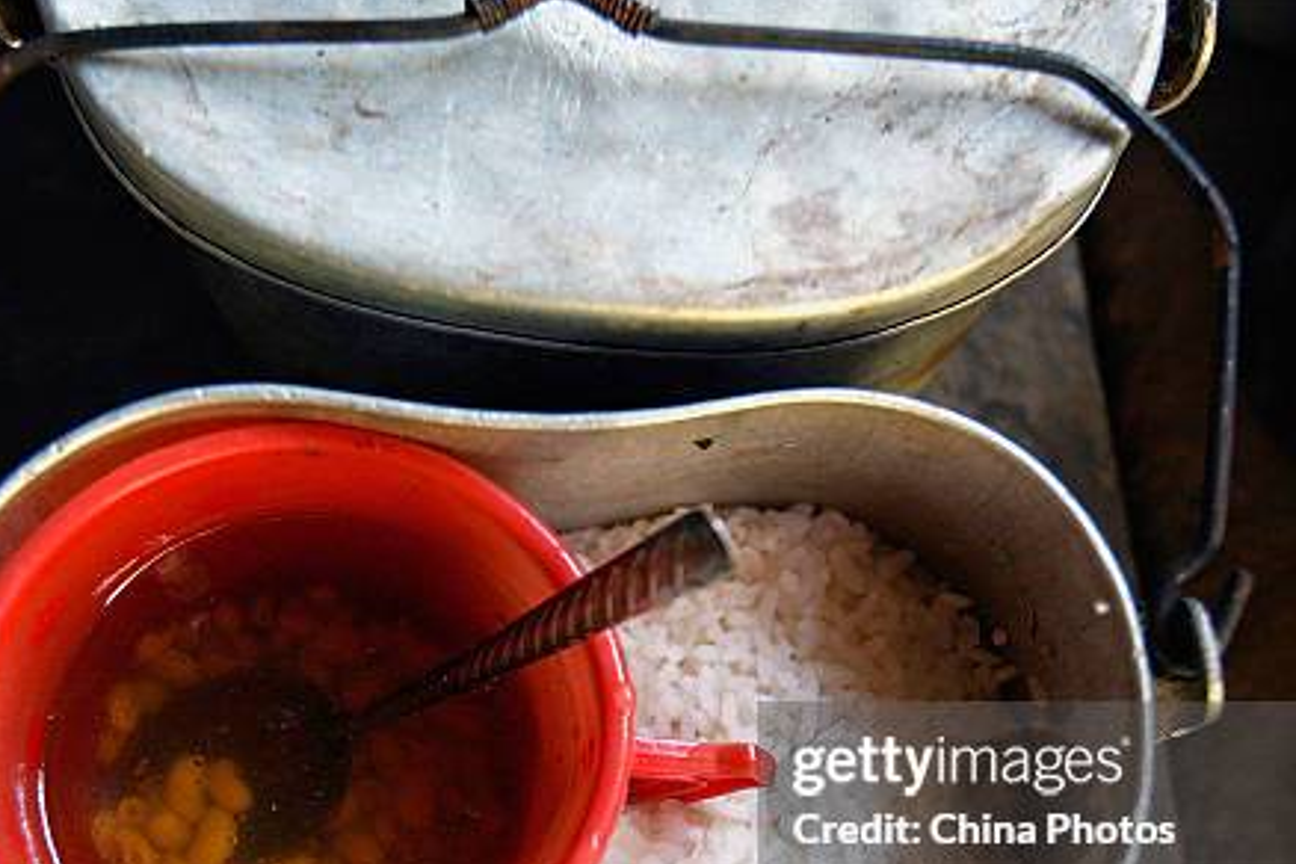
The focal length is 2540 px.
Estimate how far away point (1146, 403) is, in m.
0.495
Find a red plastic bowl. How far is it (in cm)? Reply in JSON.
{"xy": [454, 578], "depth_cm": 39.0}
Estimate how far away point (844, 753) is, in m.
0.408
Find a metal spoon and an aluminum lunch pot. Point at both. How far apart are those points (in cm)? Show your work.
Metal spoon: pixel (329, 735), depth ≈ 39.3 cm
Aluminum lunch pot: pixel (605, 480), depth ≈ 39.2 cm
Gap across the image ≈ 5.8 cm
Depth gap = 39.3 - 39.2 = 0.1 cm
Distance = sqrt(gap across the image^2 + depth gap^2) = sqrt(5.8^2 + 0.1^2) = 5.8 cm
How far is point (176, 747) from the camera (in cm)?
39.0
